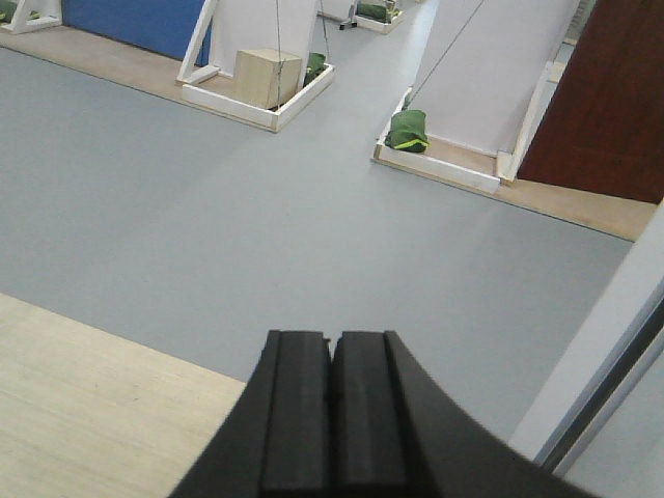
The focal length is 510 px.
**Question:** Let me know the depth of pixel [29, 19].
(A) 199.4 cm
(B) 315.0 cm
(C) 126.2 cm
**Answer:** (B) 315.0 cm

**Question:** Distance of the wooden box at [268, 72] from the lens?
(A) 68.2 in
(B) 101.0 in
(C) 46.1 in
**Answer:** (B) 101.0 in

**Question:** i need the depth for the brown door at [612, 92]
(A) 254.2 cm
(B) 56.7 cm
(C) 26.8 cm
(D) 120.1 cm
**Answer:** (A) 254.2 cm

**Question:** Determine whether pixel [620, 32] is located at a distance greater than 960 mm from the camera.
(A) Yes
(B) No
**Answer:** (A) Yes

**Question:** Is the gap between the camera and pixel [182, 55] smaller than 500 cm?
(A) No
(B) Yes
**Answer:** (B) Yes

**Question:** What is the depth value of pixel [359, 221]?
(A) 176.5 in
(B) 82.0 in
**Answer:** (B) 82.0 in

